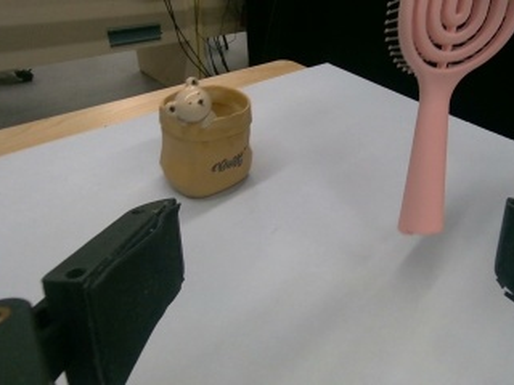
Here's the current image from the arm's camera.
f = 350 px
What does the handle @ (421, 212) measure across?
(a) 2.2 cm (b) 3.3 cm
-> (a)
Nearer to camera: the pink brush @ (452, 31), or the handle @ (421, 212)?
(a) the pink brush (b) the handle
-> (a)
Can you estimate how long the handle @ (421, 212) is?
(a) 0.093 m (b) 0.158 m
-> (a)
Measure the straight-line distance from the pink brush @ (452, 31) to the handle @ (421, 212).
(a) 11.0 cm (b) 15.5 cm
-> (a)
